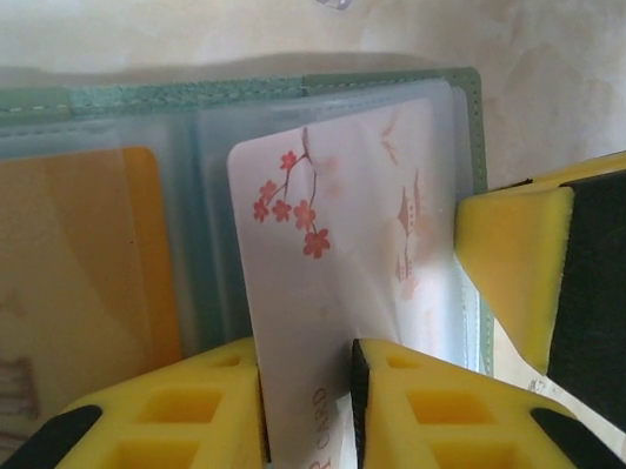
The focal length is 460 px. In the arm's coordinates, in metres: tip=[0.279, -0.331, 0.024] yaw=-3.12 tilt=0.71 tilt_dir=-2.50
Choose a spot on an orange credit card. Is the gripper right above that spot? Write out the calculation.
Orange credit card: pixel (51, 259)
Going straight down, the gripper lands at: (316, 359)
Gap right in the image ≈ -0.045 m
Gap up in the image ≈ 0.024 m
Image right, in the arm's axes = (cos(yaw), sin(yaw)) = (cos(-3.12), sin(-3.12)) = (-1.000, -0.022)
Image up, in the arm's axes = (-sin(yaw), cos(yaw)) = (0.022, -1.000)
Move = gap right · image right + gap up · image up = -0.045 · (-1.000, -0.022) + 0.024 · (0.022, -1.000) = (0.046, -0.023) m
Target = tip + move = (0.279, -0.331) + (0.046, -0.023) = (0.325, -0.354) m
Length of the move = √(0.046² + (-0.023)²) = 0.051 m
Lined up (within 0.02 m)? 0.051 ≥ 0.02, so no
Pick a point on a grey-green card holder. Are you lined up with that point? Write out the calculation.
Grey-green card holder: pixel (239, 94)
Going straight down, the gripper lands at: (316, 359)
Gap right in the image ≈ -0.013 m
Gap up in the image ≈ 0.053 m
Image right, in the arm's axes = (cos(yaw), sin(yaw)) = (cos(-3.12), sin(-3.12)) = (-1.000, -0.022)
Image up, in the arm's axes = (-sin(yaw), cos(yaw)) = (0.022, -1.000)
Move = gap right · image right + gap up · image up = -0.013 · (-1.000, -0.022) + 0.053 · (0.022, -1.000) = (0.014, -0.053) m
Target = tip + move = (0.279, -0.331) + (0.014, -0.053) = (0.293, -0.384) m
Length of the move = √(0.014² + (-0.053)²) = 0.055 m
Lined up (within 0.02 m)? 0.055 ≥ 0.02, so no
